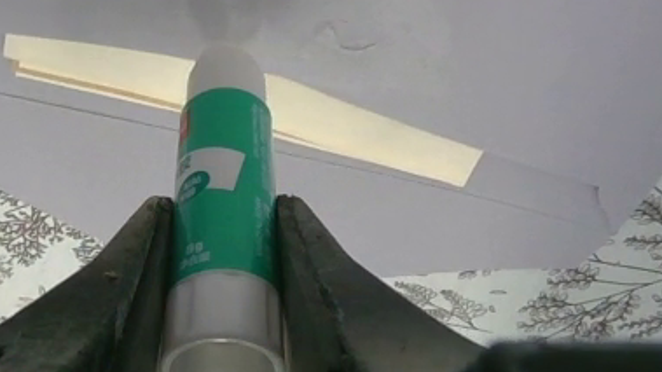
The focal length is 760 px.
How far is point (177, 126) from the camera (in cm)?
21.1
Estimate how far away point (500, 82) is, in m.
0.200
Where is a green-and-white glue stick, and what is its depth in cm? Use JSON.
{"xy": [224, 318], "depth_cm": 11.4}
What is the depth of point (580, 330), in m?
0.254
